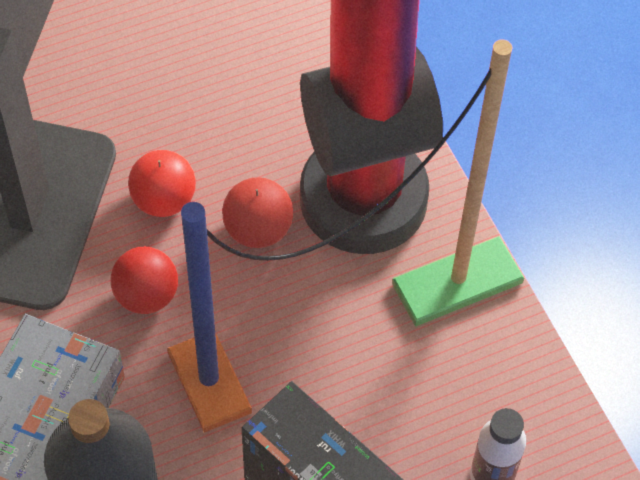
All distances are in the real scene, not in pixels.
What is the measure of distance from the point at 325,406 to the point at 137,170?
1.027 ft

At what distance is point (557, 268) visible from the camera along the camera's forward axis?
2610 millimetres

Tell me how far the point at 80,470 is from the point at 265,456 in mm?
161

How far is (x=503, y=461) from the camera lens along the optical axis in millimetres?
1450

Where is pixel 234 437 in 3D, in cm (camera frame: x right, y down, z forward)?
(-8.3, 19.3, 154.8)

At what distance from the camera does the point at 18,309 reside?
5.301ft

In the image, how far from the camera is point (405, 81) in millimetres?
1472

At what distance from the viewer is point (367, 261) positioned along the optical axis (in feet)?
5.421

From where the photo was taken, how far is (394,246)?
5.424 feet

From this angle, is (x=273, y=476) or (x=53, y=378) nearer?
(x=273, y=476)

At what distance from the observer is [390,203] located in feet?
5.374

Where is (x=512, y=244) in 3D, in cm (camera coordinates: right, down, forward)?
(31.9, 0.7, 263.2)

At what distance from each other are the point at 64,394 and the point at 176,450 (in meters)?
0.124

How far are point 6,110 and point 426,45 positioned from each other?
4.796 ft

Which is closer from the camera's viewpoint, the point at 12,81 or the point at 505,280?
the point at 12,81

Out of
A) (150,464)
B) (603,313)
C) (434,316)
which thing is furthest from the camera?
(603,313)

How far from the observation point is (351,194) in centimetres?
161.2
